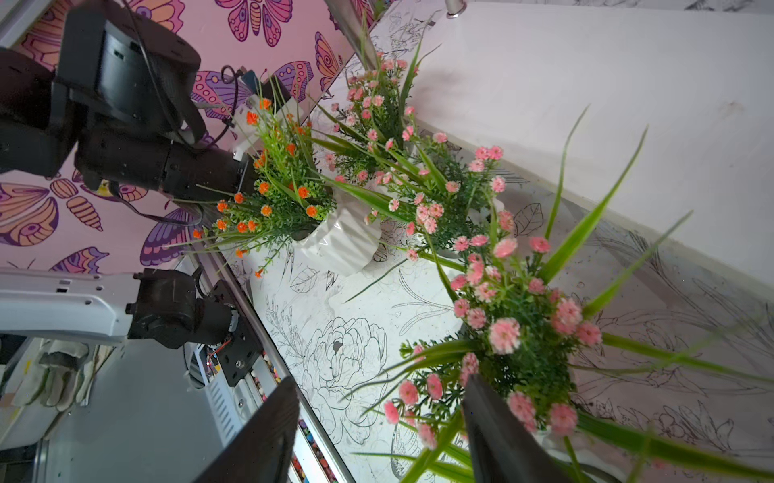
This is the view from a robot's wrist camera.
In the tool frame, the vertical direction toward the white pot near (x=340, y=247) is down.
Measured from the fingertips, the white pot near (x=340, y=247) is 211 millimeters away.
